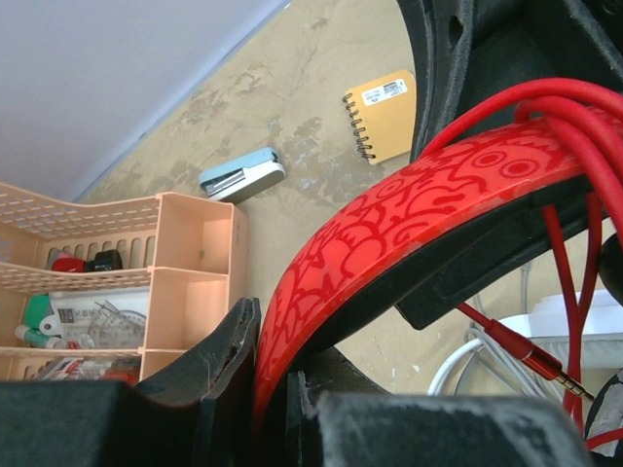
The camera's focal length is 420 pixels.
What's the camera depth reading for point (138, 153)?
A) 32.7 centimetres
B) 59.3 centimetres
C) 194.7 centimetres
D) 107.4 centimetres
B
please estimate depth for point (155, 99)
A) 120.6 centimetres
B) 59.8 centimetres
B
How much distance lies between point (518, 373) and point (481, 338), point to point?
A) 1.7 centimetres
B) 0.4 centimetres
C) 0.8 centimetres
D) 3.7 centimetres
D
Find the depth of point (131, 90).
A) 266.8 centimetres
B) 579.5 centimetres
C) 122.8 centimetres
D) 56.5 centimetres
D
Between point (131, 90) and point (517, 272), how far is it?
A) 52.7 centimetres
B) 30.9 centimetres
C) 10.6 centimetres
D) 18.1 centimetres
A
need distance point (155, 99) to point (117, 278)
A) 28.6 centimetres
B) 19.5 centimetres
A
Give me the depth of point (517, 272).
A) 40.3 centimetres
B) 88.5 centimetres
A
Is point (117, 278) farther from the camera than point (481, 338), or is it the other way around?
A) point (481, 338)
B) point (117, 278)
B
